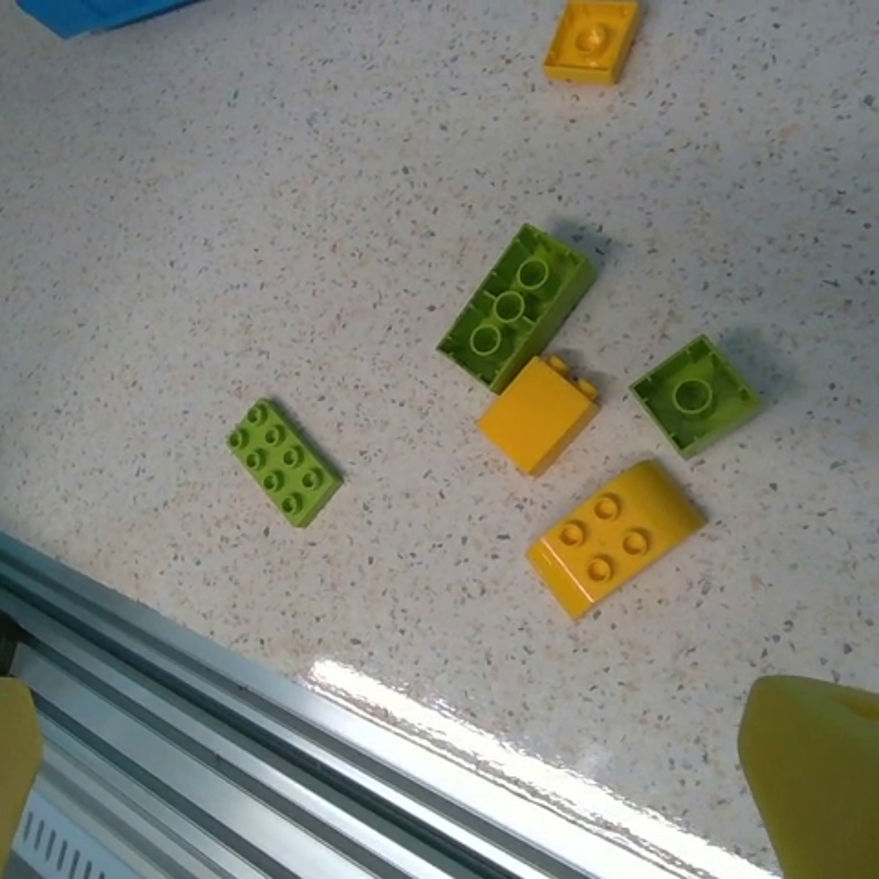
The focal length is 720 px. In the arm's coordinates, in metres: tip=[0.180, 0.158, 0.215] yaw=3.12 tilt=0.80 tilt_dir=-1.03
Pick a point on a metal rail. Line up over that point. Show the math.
Metal rail: at (248, 696)
Spot straight below the gripper: (648, 627)
Error right in the picture ≈ -0.193 m
Error up in the picture ≈ -0.038 m
Picture right, in the arm's axes = (cos(yaw), sin(yaw)) = (cos(3.12), sin(3.12)) = (-1.000, 0.022)
Picture up, in the arm's axes = (-sin(yaw), cos(yaw)) = (-0.022, -1.000)
Move = error right × picture right + error up × picture up = -0.193 × (-1.000, 0.022) + (-0.038) × (-0.022, -1.000) = (0.194, 0.034) m
Goal = tip + move = (0.180, 0.158) + (0.194, 0.034) = (0.374, 0.192) m
Distance to move = √(0.194² + 0.034²) = 0.197 m
Lined up before the move (within 0.02 m)? 0.197 ≥ 0.02, so no
